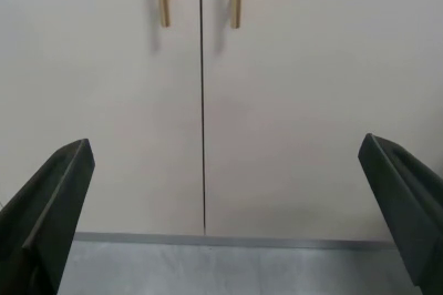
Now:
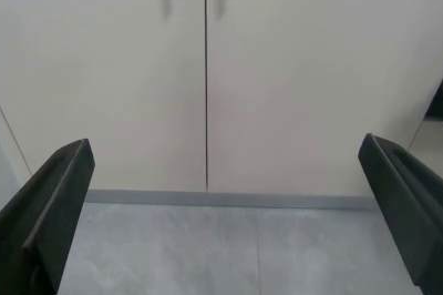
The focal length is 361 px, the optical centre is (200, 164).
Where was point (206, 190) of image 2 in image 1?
[204, 233]
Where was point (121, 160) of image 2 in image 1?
[107, 204]
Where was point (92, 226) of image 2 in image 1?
[77, 270]
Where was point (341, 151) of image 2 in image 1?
[357, 196]
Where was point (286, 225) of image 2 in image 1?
[292, 269]
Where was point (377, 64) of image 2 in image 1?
[403, 106]
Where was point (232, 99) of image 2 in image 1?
[232, 142]
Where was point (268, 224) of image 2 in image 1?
[272, 267]
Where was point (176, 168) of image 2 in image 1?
[169, 212]
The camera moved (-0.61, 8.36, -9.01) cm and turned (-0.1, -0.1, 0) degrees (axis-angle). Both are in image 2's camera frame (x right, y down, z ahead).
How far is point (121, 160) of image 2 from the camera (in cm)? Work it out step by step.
In image 1: (107, 204)
Lens distortion: small
Without the rotation = (107, 204) rotated by (0.1, 0.1, 0) degrees = (108, 203)
Disparity in y = 203 − 160 = 43 px
Pixels from centre = 203 − 164 = 39 px
Depth = (focal length × move down − pixels from centre × move ahead) ÷ disparity = (361 × 8.36 − 39 × (-9.01)) ÷ 43 = (3017.96 − (-351.39)) ÷ 43 = 3369.35 ÷ 43 = 78.4 cm
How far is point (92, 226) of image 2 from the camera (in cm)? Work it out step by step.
In image 1: (77, 270)
Lens distortion: small
Without the rotation = (77, 270) rotated by (0.1, 0.1, 0) degrees = (78, 269)
Disparity in y = 269 − 226 = 43 px
Pixels from centre = 269 − 164 = 105 px
Depth = (focal length × move down − pixels from centre × move ahead) ÷ disparity = (361 × 8.36 − 105 × (-9.01)) ÷ 43 = (3017.96 − (-946.05)) ÷ 43 = 3964.01 ÷ 43 = 92.2 cm
